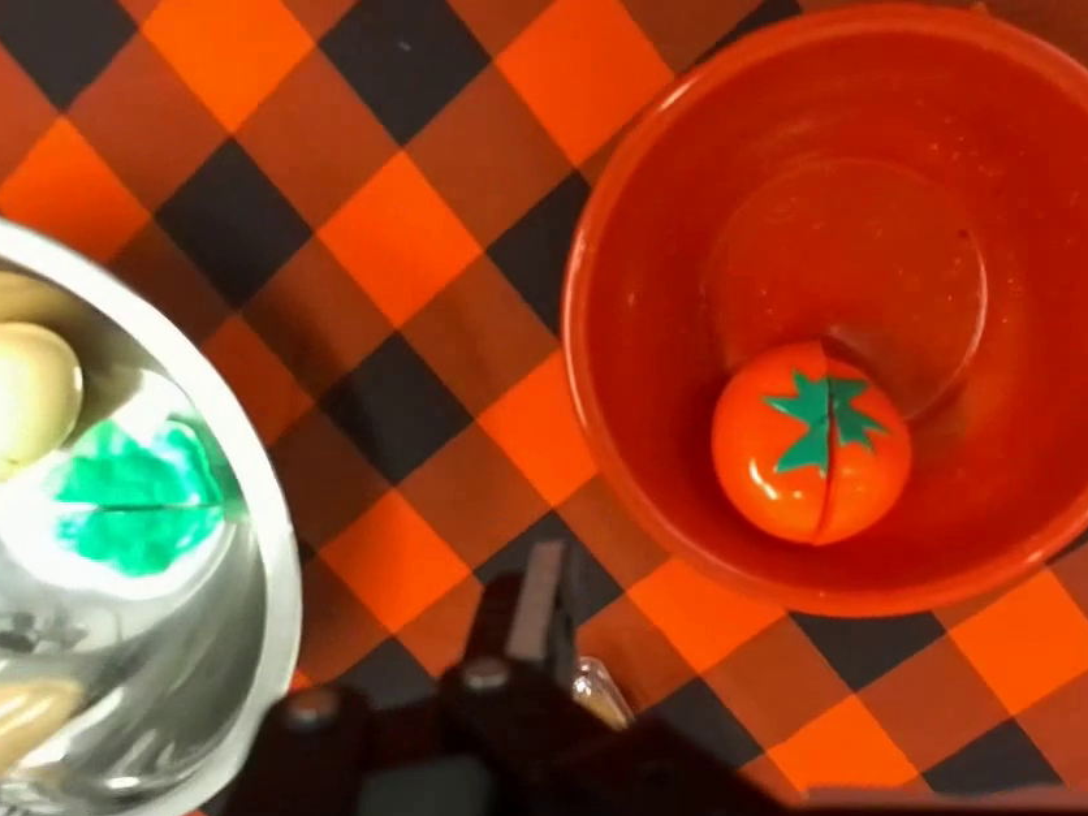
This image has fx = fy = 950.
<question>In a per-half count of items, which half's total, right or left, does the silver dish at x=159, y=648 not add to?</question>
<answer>right</answer>
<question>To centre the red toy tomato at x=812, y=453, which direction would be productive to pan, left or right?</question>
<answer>right</answer>
